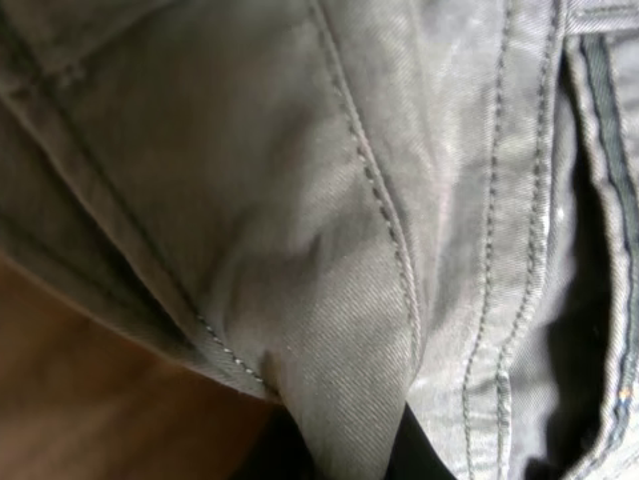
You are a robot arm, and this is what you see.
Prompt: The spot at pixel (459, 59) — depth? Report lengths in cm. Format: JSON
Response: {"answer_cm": 8.7}

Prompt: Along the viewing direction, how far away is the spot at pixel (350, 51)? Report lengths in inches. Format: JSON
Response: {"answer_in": 3.2}

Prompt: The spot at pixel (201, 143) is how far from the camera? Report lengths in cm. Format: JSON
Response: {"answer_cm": 8.7}

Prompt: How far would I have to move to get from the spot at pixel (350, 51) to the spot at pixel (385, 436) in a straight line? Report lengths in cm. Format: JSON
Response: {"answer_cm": 6.7}

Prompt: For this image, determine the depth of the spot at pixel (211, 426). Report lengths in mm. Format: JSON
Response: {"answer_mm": 102}

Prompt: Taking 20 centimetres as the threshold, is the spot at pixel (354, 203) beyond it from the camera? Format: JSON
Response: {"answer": false}

